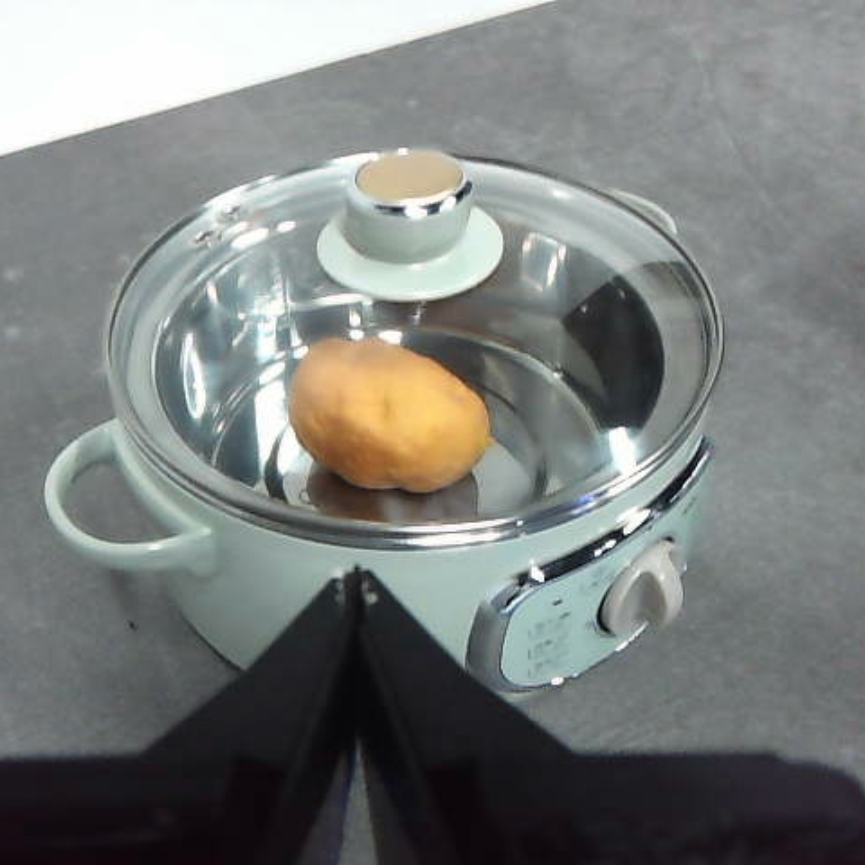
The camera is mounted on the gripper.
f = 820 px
(1) How wide is the oval orange-brown potato where the fingers would close on it? [centimeters]
Solution: About 6.3 cm
(2) Of the lid and the oval orange-brown potato, name the bigger one.
Solution: The lid
(3) For this photo, is the knob seen at (647, 595) or the oval orange-brown potato closer to the camera?
Solution: The knob
(4) Guess how far the lid is from the lens. [centimeters]
Solution: About 39.0 cm
